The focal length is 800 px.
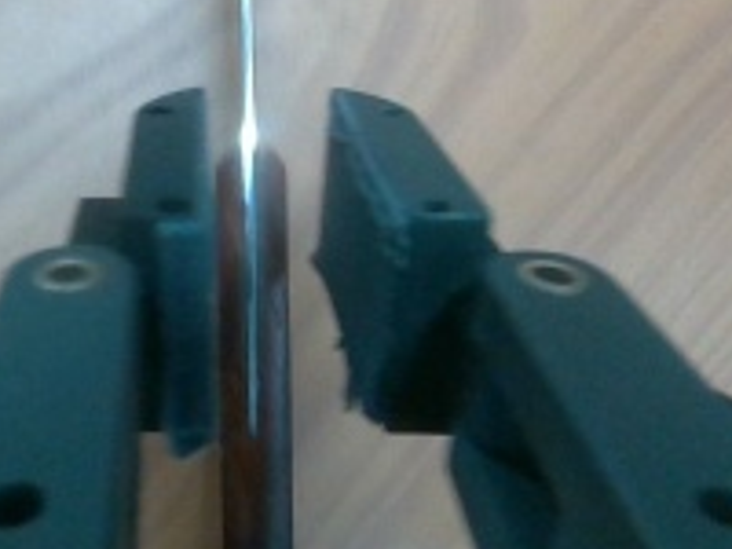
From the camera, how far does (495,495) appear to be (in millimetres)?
81

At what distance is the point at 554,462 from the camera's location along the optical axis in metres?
0.069

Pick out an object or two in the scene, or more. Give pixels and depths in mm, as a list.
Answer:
- wooden-handled fork [254,345]: 117 mm

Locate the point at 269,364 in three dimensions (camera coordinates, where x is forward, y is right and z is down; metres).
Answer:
(0.119, -0.015, 0.013)

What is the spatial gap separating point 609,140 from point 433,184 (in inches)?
2.83

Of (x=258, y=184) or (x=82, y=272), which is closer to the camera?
(x=82, y=272)

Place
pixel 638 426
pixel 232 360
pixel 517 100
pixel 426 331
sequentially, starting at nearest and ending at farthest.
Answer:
pixel 638 426 → pixel 426 331 → pixel 232 360 → pixel 517 100

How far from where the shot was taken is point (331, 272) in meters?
0.106

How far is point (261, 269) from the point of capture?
11.9 cm

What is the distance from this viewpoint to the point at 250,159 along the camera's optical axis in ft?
0.407

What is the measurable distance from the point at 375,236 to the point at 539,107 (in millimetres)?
69

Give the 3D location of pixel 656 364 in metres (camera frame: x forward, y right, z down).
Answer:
(0.074, 0.024, 0.008)

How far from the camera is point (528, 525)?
0.078 m

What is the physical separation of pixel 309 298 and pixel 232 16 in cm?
4.9

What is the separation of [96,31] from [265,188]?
0.125ft

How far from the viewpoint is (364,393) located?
95 mm

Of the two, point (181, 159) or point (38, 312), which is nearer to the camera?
point (38, 312)

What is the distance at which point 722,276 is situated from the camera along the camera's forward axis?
15.7 centimetres
